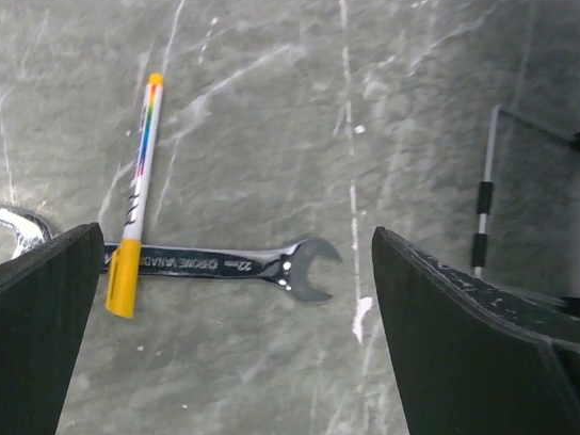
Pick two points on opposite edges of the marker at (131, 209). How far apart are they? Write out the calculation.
Physical span ≈ 14.1 cm
Edges: (118, 314), (149, 75)
Span in the image = √((149 − 118)² + (314 − 75)²) = 241 px
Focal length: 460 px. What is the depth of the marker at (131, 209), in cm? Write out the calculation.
Distance from the camera = focal length × physical span ÷ span in the image = 460 × 14.1 ÷ 241 = 26.9 cm
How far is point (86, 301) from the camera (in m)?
0.136
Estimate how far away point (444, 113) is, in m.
0.369
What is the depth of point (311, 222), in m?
0.315
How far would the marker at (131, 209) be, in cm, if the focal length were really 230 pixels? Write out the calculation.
Distance from the camera = focal length × physical span ÷ span in the image = 230 × 14.1 ÷ 241 = 13.5 cm
